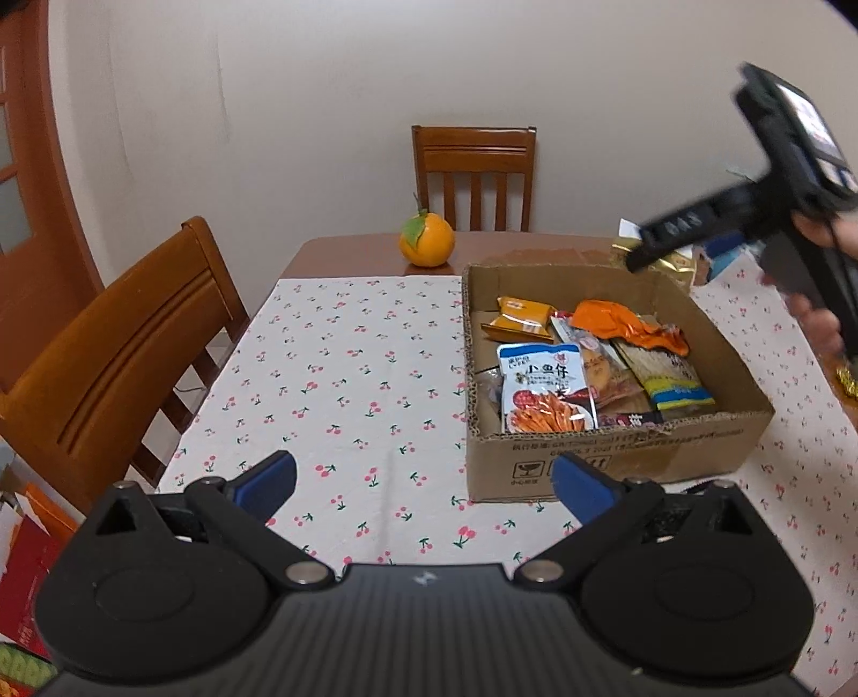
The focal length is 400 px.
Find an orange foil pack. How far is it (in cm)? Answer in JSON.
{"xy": [622, 322], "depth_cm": 37.5}
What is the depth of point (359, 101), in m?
1.053
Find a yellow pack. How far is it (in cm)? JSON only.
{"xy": [523, 319], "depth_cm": 38.5}
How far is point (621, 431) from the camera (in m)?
0.226
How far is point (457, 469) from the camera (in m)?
0.305
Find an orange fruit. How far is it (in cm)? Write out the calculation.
Position in the image: (427, 242)
Opposite edges: (418, 267), (435, 213)
Apparent span = sqrt((435 - 418)^2 + (267 - 213)^2) = 57 px
Physical span ≈ 8.2 cm
Depth = focal length * physical span / apparent span = 400 * 8.2 / 57 = 57.5 cm
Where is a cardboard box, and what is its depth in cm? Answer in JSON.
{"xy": [617, 451], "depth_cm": 23.8}
